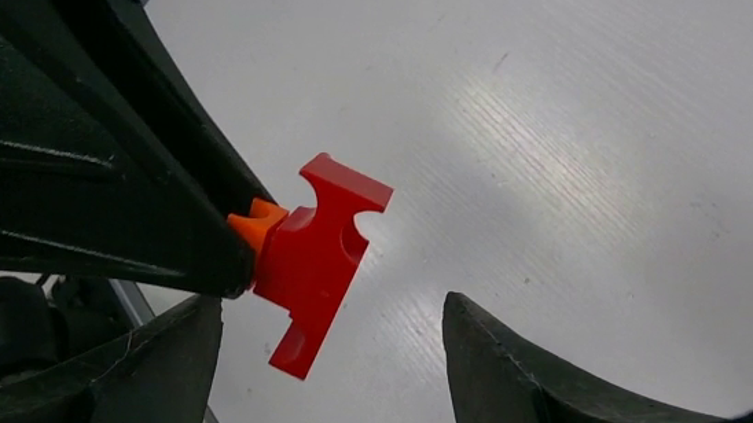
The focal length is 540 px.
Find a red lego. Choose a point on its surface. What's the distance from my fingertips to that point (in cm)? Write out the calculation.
Where the fingertips would meet: at (329, 304), depth ≈ 14.9 cm
Red lego: at (312, 247), depth ≈ 12.0 cm
Forward = object depth - fingertip depth = 12.0 - 14.9 = -2.9 cm
Right of the fingertips ≈ -0.3 cm
Down from the fingertips ≈ -1.6 cm
Total distance = √(forward² + right² + down²) = √((-2.9)² + (-0.3)² + (-1.6)²) = 3.3 cm
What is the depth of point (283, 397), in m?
0.449
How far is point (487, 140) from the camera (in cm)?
39.2
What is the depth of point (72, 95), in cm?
10.7
